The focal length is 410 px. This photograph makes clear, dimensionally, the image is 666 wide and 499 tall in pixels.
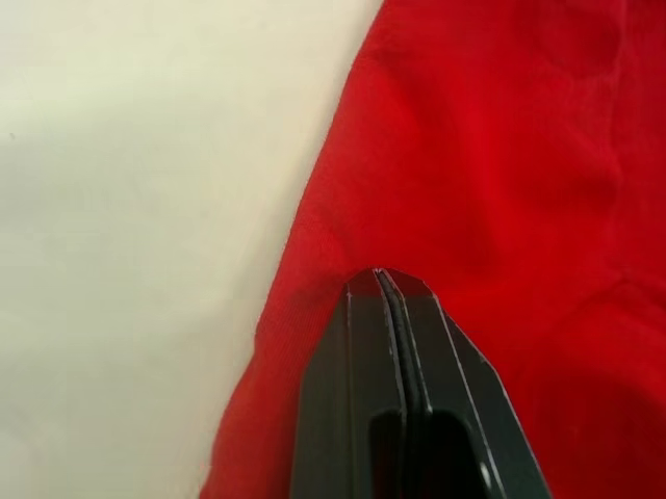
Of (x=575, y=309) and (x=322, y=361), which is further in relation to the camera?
(x=575, y=309)

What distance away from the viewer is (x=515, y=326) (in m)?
0.09

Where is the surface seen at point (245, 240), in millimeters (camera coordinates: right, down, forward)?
(-22, -2, 100)

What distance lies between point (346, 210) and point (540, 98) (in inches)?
2.86

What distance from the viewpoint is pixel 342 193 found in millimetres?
92

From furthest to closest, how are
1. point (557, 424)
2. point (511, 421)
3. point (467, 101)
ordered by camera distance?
point (467, 101), point (557, 424), point (511, 421)

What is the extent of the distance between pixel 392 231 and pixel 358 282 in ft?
0.08

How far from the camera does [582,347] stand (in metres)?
0.09

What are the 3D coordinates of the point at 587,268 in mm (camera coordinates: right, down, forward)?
(60, 5, 96)

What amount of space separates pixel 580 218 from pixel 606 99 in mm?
41

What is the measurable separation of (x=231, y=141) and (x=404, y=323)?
0.07 meters

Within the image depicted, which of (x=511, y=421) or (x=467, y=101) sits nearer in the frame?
(x=511, y=421)

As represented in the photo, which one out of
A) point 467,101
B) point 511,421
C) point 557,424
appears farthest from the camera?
point 467,101

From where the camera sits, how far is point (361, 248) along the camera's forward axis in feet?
0.29

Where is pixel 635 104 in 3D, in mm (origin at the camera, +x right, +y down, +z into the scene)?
(86, -41, 115)

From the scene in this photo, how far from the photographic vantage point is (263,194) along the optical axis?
0.11 metres

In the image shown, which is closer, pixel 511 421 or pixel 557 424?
pixel 511 421

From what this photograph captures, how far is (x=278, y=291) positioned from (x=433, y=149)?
0.06m

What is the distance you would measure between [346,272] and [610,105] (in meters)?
0.09

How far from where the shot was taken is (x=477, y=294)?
3.77 inches

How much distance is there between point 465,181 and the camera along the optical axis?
100 mm

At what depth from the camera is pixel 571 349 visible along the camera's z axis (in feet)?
0.29

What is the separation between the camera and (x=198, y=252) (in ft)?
0.32
